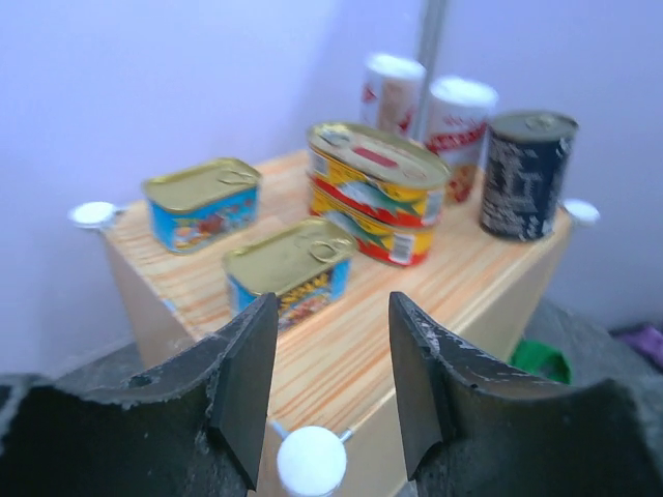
the white knob near (312, 458) left/right of gripper	Left
the rectangular tin near (300, 264) lateral position vs fingertips	Left: 23 mm
fingertips to the rectangular tin near (300, 264) along approach axis	97 mm
